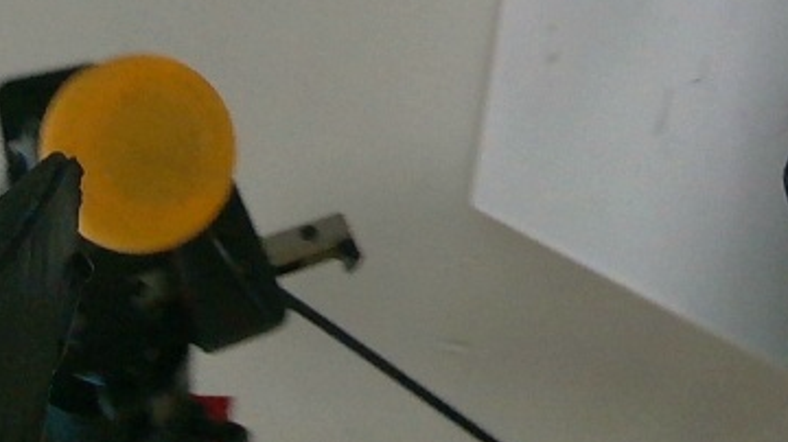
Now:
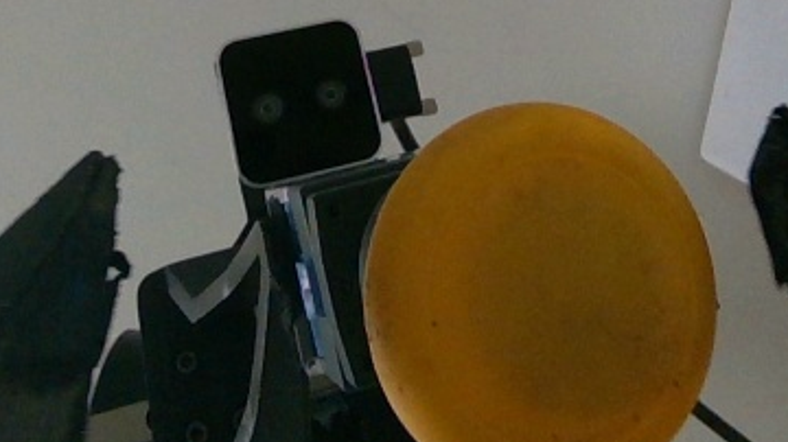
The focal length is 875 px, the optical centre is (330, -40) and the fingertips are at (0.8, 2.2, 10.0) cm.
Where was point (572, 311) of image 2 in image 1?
[148, 153]
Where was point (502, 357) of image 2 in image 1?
[111, 175]
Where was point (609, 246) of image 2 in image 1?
[172, 122]
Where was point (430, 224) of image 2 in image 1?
[75, 109]
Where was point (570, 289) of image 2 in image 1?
[148, 142]
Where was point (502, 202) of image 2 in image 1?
[113, 99]
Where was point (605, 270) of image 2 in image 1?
[168, 134]
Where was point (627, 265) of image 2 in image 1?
[181, 132]
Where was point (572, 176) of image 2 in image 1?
[153, 86]
